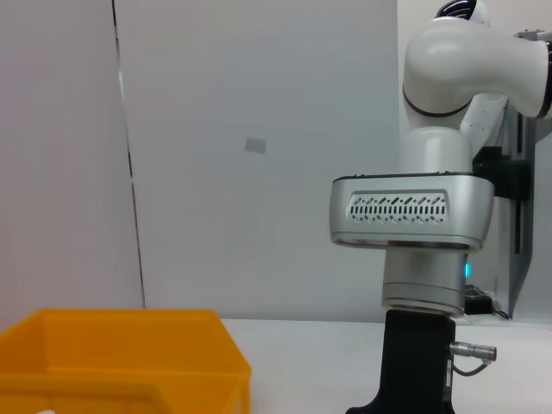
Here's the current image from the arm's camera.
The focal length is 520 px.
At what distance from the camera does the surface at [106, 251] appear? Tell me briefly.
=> Its depth is about 0.725 m.
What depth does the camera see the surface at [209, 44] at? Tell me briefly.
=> It's about 0.734 m away.
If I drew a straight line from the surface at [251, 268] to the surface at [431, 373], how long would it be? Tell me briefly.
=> Just about 0.436 m.
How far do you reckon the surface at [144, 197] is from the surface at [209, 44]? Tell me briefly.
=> I get 0.242 m.
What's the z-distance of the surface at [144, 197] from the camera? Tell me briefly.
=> Maybe 0.790 m.
